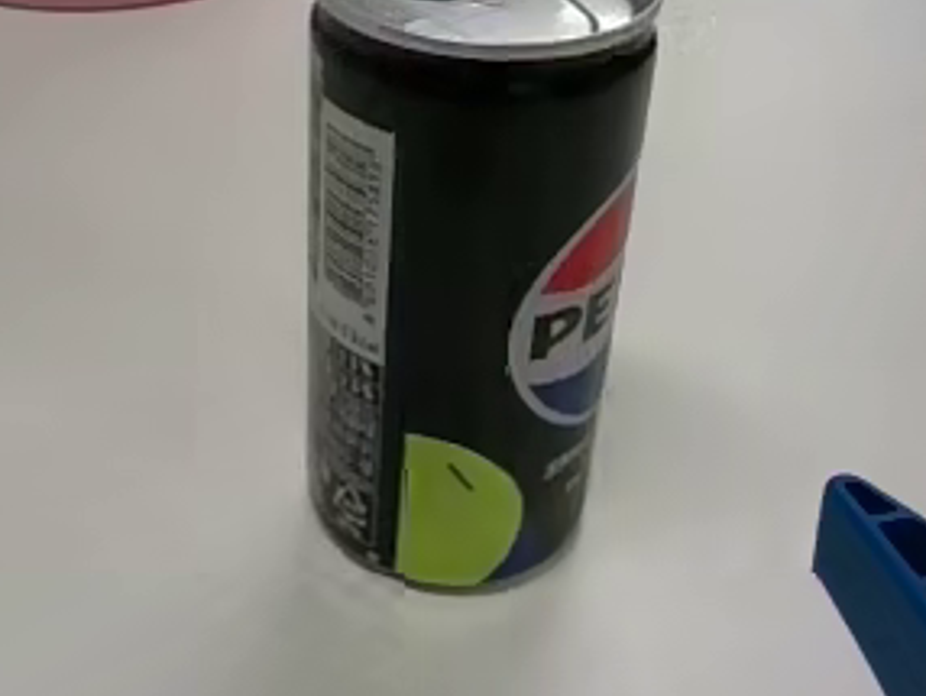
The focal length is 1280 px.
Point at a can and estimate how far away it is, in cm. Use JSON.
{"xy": [474, 140], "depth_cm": 17.4}
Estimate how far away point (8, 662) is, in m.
0.205
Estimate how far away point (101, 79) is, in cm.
39.2
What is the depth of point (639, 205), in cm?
33.4
